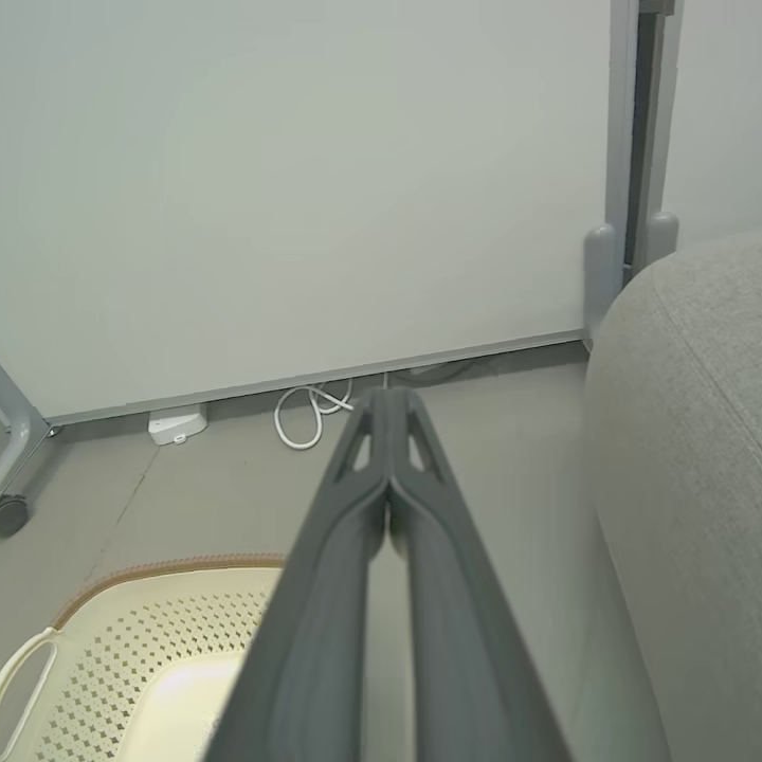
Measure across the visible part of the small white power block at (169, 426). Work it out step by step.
Actual size ≈ 9.9 cm
Endpoints: (148, 430), (207, 421)
Apparent size = √((207 − 148)² + (430 − 421)²) = 60 px
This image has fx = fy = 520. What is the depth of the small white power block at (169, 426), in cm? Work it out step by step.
Distance from the camera = focal length × actual size ÷ apparent size = 520 × 9.9 ÷ 60 = 85.8 cm
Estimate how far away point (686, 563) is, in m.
0.28
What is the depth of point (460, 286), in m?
0.73
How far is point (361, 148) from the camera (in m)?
0.62
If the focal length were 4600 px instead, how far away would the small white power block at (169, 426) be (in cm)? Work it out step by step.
Distance from the camera = focal length × actual size ÷ apparent size = 4600 × 9.9 ÷ 60 = 759.0 cm
